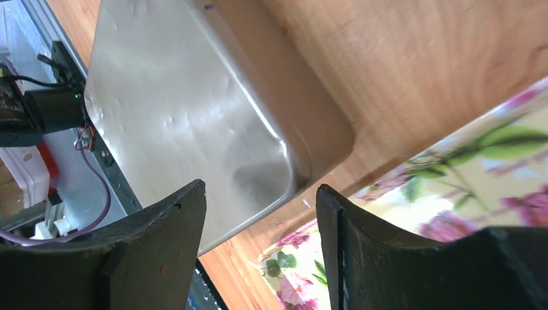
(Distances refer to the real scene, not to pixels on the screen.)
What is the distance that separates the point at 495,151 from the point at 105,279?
159 millimetres

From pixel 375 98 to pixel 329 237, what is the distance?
0.088 meters

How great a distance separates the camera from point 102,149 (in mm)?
439

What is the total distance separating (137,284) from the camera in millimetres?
75

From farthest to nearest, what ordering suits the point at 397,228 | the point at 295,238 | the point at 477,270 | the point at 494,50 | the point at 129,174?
1. the point at 129,174
2. the point at 295,238
3. the point at 494,50
4. the point at 397,228
5. the point at 477,270

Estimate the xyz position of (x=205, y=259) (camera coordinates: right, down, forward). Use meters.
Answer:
(-0.083, 0.134, 0.348)

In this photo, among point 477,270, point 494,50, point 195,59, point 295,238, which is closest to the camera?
point 477,270

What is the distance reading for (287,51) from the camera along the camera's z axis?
168 millimetres

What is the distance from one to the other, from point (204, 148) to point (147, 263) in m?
0.093

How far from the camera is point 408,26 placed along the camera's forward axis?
0.137 meters

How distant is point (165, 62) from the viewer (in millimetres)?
165

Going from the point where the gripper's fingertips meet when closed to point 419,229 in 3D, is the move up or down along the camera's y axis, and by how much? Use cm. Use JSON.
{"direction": "down", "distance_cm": 2.7}

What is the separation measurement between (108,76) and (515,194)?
26.8 centimetres

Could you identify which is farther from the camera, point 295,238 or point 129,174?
point 129,174

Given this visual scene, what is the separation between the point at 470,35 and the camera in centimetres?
12.4

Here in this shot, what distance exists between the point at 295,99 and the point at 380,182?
0.066 meters

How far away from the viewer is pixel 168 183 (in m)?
0.207

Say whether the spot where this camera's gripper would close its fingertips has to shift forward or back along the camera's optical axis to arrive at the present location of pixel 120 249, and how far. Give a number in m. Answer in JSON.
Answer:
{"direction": "back", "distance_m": 0.083}

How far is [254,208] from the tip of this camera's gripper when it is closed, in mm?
14

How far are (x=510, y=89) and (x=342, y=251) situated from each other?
106 millimetres

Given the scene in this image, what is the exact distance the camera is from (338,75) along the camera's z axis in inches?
6.60

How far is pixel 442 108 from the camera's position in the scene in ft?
0.456

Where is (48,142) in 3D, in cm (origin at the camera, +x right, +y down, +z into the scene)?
(-52.4, -2.6, 64.5)

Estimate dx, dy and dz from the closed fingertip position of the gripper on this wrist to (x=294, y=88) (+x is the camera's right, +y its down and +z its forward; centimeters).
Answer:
(1.9, -5.3, 0.3)

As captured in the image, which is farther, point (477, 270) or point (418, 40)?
point (418, 40)

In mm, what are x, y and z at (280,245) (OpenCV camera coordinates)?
(8, 78, 235)
